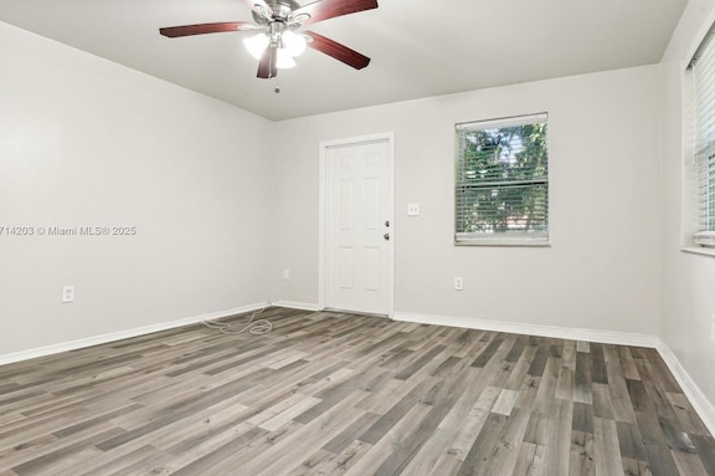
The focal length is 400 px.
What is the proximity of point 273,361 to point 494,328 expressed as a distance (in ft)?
6.85

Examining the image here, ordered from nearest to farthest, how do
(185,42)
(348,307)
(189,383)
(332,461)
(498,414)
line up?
(332,461)
(498,414)
(189,383)
(185,42)
(348,307)

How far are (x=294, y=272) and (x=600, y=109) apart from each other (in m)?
3.64

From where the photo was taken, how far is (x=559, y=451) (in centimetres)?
166

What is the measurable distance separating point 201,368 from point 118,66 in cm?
263

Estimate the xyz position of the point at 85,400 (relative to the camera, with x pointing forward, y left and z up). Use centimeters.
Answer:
(226, 148, -88)

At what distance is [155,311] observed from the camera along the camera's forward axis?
3813 mm

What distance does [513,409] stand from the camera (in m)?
2.08

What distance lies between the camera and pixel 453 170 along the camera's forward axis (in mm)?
3994

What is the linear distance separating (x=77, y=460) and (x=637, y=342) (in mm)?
3779

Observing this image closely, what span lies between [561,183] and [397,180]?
1.61 metres

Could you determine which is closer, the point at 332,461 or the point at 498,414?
the point at 332,461

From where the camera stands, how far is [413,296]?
4.20m

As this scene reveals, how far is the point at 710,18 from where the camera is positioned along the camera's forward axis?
6.34ft

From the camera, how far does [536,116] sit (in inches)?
143

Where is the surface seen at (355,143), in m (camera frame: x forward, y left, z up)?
(4.61, 0.02, 1.09)

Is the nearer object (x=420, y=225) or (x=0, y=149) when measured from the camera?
(x=0, y=149)

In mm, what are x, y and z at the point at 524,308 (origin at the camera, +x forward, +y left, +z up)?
(3652, -1551, -654)

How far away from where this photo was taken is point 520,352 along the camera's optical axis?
3.07m

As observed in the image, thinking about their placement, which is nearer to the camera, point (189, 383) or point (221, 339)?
point (189, 383)

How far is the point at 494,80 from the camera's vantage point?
360 cm

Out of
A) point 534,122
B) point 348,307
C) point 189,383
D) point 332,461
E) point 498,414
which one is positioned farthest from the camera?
point 348,307

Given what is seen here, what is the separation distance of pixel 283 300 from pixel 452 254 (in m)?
2.25
